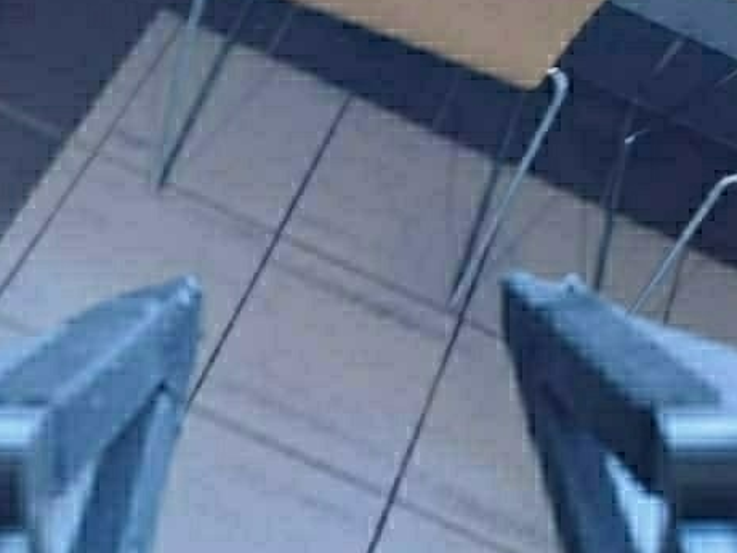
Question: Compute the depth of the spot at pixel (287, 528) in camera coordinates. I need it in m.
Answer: approx. 1.3 m

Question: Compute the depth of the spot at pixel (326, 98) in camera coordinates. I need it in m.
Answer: approx. 1.6 m

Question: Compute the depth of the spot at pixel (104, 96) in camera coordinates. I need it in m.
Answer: approx. 1.5 m

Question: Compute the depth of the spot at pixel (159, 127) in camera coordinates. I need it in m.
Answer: approx. 1.5 m

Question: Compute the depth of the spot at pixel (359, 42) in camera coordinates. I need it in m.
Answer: approx. 1.6 m

